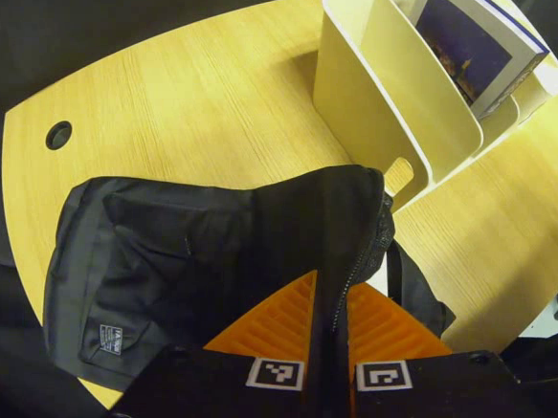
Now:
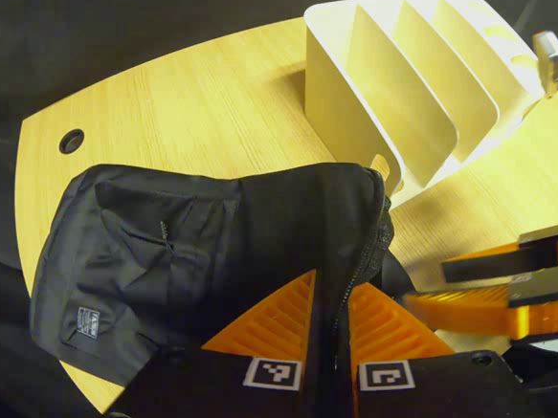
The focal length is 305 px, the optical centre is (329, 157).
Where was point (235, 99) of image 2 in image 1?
[236, 86]
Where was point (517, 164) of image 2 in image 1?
[523, 157]
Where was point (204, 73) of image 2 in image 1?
[200, 56]
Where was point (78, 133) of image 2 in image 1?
[64, 126]
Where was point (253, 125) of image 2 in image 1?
[256, 114]
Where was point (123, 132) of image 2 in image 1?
[115, 124]
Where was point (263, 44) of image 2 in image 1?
[264, 24]
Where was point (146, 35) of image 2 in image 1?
[138, 17]
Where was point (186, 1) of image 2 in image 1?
out of view
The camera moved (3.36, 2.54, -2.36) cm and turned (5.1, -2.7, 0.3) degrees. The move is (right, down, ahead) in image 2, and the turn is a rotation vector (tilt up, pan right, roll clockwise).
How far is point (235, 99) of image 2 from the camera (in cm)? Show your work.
In image 1: (236, 86)
Lens distortion: too large to triangulate
Estimated depth ≈ 49.5 cm
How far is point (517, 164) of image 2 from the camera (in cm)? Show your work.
In image 1: (523, 157)
Lens distortion: too large to triangulate
Estimated depth ≈ 47.3 cm
